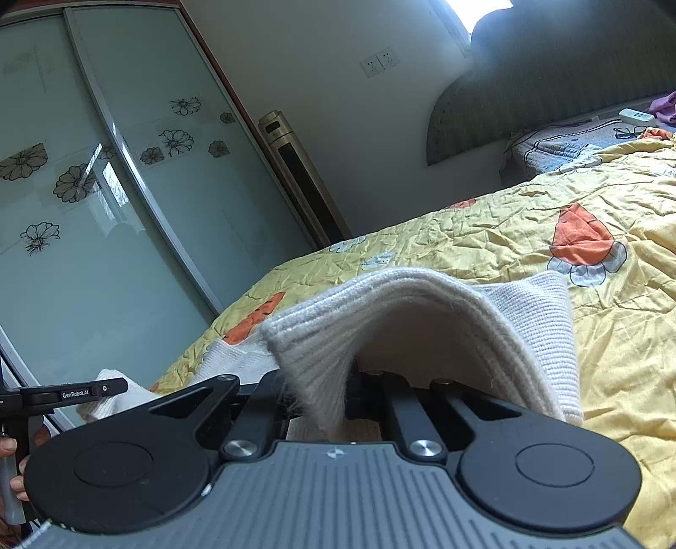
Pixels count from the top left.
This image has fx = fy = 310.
Q1. Quick one: depth of the surface at (523, 324)? Tell me briefly.
A1. 20.9 cm, roughly.

Q2. How far away from the viewer does the surface at (249, 156) sit? Answer in a sentence.
A2. It's about 148.7 cm away.

Q3. Compute the depth of the surface at (540, 92) in camera coordinates. Tell me briefly.
A3. About 93.8 cm from the camera.

Q4. Say which is more distant from the camera: the surface at (388, 144) or the surface at (240, 308). Tell me briefly.
A4. The surface at (388, 144), I'd say.

Q5. From the camera, how far is the surface at (302, 28)? Answer in a sentence.
A5. I'd estimate 116.8 cm.

